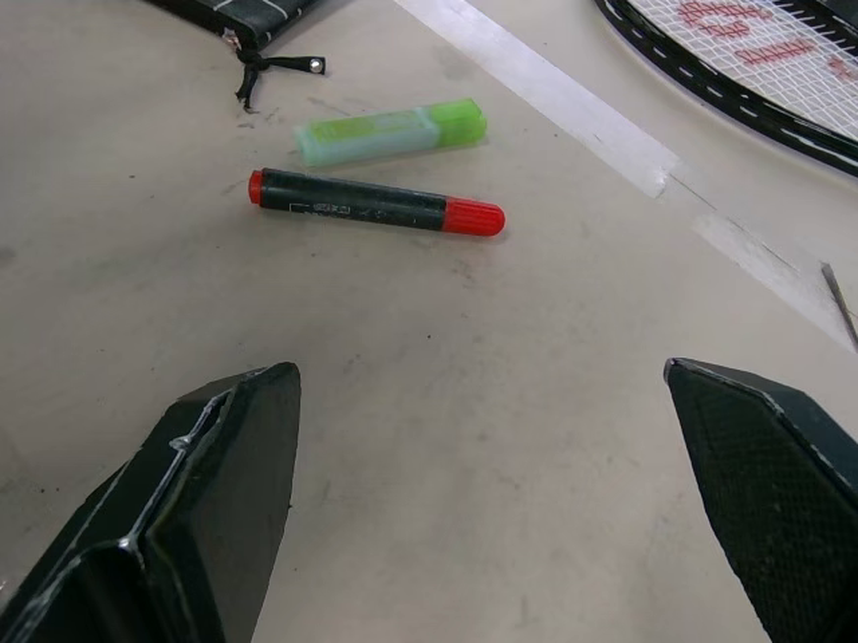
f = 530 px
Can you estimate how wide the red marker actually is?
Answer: about 1.5 centimeters
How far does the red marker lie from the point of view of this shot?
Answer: about 22.7 centimeters
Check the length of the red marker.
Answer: about 11.6 centimeters
